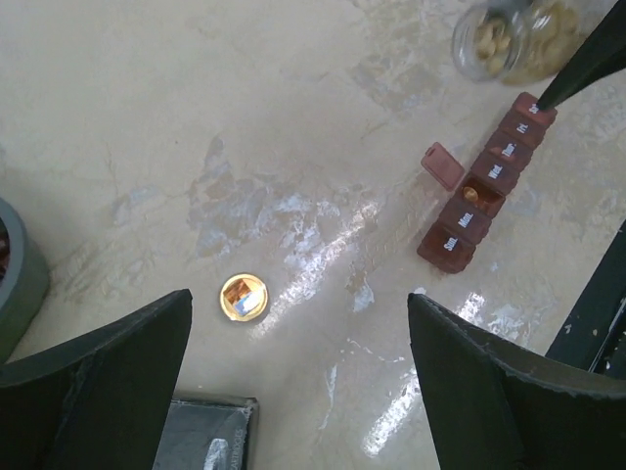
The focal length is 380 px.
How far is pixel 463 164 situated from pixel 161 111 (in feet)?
0.95

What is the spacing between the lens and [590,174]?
0.36m

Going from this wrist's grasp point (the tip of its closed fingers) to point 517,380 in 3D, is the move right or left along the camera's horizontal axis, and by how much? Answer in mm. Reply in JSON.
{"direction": "right", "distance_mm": 45}

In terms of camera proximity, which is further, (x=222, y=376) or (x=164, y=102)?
(x=164, y=102)

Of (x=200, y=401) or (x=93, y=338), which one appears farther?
(x=200, y=401)

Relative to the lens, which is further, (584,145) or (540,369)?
(584,145)

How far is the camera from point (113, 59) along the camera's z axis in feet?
1.24

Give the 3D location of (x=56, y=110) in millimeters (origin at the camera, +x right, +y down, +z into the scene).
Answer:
(-248, -120, 355)

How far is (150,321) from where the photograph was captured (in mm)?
109

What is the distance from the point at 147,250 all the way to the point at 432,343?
0.873ft

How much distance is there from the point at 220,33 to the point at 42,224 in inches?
9.98

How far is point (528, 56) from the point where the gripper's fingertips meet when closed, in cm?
15.6

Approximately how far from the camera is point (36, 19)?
0.39 metres

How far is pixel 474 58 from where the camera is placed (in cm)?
18.2

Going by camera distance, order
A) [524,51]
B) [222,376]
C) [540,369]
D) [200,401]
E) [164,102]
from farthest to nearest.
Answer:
1. [164,102]
2. [222,376]
3. [200,401]
4. [524,51]
5. [540,369]

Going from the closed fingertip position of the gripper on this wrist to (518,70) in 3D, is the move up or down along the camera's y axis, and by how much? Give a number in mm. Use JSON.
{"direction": "up", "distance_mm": 105}

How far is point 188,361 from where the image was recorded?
286 mm

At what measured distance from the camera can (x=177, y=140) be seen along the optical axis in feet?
1.15

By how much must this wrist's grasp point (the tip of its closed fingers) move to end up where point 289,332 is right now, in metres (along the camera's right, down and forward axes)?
(-0.015, 0.049, 0.150)

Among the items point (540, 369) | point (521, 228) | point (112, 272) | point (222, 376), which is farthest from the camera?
point (521, 228)

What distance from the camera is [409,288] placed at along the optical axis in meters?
0.32

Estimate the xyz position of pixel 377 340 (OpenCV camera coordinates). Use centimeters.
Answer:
(4.5, 8.0, 30.0)

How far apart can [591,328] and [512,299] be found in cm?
7.1

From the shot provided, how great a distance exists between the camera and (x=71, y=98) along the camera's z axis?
360 mm

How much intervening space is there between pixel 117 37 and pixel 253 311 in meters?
0.32

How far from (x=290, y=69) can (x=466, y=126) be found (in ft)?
0.61

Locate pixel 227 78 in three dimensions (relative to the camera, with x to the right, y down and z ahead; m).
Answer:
(-0.091, -0.158, 0.378)
